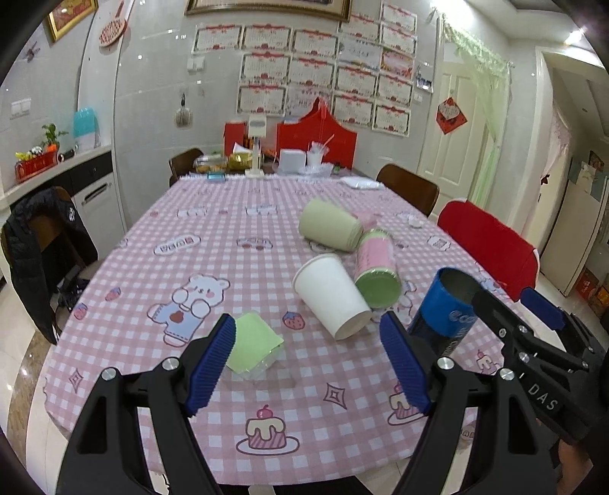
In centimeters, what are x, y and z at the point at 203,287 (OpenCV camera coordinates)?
(-14.7, 4.8, 31.3)

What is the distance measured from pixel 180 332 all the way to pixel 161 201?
47.3cm

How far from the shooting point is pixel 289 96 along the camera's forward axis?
109.3 cm

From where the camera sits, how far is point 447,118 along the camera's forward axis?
1732mm

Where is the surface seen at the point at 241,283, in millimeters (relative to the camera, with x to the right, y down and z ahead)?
(-94, 42, 333)

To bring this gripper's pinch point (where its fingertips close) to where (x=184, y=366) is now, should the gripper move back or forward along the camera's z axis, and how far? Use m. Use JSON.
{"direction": "back", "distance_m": 0.059}

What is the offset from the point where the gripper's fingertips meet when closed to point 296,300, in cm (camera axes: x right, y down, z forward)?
(-1.3, 2.8, 18.6)

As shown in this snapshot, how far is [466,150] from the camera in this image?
1.71 metres

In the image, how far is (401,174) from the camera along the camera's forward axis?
1011mm

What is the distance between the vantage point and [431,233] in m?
0.57

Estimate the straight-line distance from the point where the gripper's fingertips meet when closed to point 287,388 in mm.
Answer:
125

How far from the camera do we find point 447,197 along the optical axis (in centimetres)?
204.1

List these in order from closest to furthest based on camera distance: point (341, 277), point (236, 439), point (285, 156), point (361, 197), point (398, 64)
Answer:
point (236, 439) → point (341, 277) → point (361, 197) → point (285, 156) → point (398, 64)

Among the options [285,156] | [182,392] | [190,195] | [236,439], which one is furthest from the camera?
[285,156]

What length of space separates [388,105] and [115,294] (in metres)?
1.58

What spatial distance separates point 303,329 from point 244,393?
0.351 ft

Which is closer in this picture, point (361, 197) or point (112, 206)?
point (361, 197)

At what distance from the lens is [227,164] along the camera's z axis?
0.87 m

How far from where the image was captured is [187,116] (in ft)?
3.39

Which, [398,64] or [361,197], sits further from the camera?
[398,64]

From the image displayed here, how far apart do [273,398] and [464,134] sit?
98.42 inches

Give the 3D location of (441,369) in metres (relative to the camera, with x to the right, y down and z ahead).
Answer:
(0.049, 0.042, 0.068)

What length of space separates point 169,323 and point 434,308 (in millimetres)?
297

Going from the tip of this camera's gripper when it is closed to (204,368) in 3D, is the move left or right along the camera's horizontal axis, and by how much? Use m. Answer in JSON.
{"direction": "left", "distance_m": 0.038}

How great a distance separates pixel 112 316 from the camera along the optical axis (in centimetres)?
22.8

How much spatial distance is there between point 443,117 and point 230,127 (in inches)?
80.59

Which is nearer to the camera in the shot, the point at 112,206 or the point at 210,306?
the point at 210,306
